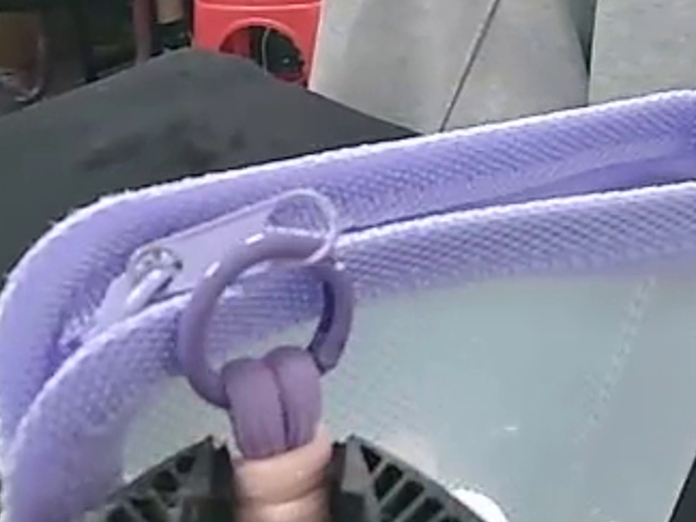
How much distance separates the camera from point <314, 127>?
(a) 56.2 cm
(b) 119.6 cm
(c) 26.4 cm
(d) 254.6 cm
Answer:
(a)
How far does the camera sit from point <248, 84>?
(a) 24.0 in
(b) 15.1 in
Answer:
(a)
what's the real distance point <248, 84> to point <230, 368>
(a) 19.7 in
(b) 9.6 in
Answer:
(a)
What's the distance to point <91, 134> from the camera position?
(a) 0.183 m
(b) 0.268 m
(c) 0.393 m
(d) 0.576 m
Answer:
(d)
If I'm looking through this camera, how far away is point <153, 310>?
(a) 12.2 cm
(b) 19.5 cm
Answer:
(a)
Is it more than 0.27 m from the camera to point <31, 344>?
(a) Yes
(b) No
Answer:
(b)
